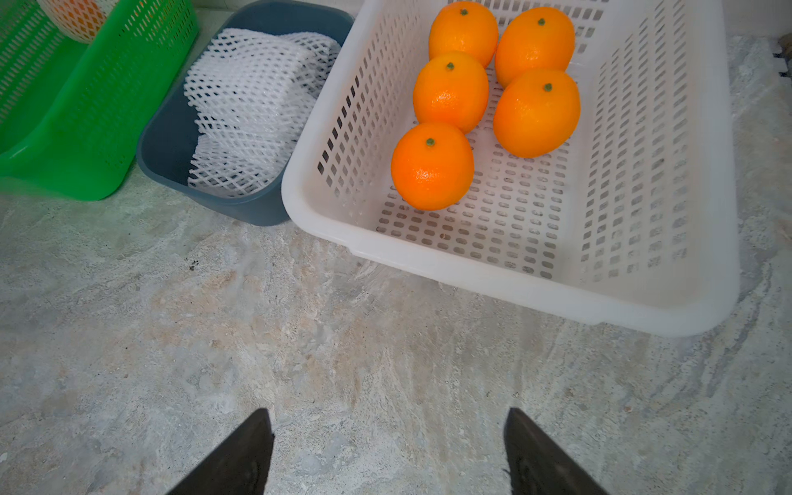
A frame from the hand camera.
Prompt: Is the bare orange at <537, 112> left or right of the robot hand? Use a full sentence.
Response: From the hand's current position, the bare orange at <537, 112> is to the right.

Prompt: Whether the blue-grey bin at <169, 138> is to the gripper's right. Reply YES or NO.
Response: NO

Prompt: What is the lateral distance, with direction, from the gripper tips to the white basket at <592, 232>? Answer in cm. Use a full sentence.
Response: Lining my fingers up with the white basket at <592, 232> takes a sideways move of 18.0 centimeters right.

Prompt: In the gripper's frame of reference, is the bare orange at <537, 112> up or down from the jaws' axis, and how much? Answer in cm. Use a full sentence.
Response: In the gripper's frame, the vertical correction needed to align with the bare orange at <537, 112> is 8.9 centimeters up.

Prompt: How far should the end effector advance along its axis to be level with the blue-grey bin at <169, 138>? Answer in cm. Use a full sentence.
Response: The along-axis distance from the fingertips to the blue-grey bin at <169, 138> works out to 25.1 centimeters.

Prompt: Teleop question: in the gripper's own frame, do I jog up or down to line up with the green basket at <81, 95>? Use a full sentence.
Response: To aim directly at the green basket at <81, 95>, the end effector must shift, in its own frame, up.

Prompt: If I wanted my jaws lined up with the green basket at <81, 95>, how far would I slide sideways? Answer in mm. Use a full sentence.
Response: Centering the tool tip on the green basket at <81, 95> calls for a sideways translation of 301 millimeters left.

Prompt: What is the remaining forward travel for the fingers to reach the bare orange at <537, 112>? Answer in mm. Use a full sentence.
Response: Counting only the direction the gripper points, the bare orange at <537, 112> is ahead of the jaw tips by 218 millimeters.

